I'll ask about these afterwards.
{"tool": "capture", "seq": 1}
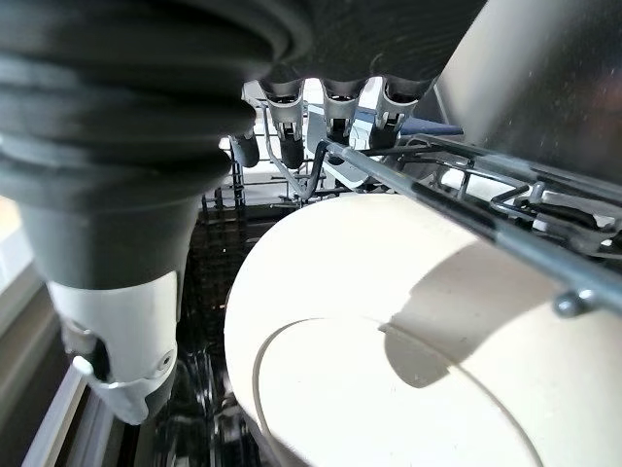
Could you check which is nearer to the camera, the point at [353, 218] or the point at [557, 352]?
the point at [557, 352]
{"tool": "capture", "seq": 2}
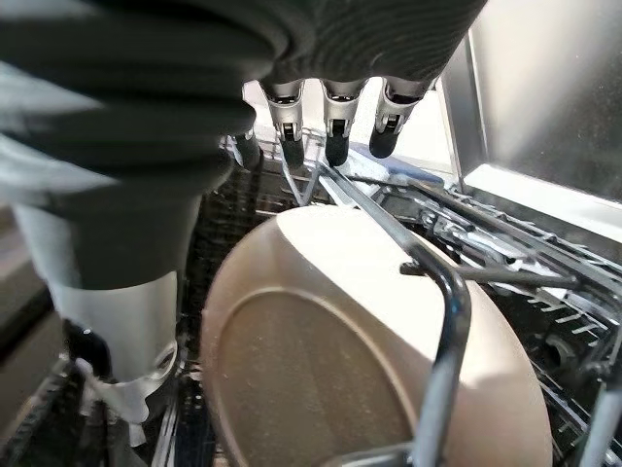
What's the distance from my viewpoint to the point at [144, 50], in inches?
1.7 inches
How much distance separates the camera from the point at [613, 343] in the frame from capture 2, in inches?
5.5 inches
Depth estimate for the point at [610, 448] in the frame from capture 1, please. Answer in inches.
2.9 inches
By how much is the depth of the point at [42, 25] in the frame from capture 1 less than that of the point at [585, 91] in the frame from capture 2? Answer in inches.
11.0 inches
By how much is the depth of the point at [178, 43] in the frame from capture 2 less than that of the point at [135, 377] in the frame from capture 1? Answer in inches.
1.4 inches
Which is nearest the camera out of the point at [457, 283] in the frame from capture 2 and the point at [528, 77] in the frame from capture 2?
the point at [457, 283] in the frame from capture 2
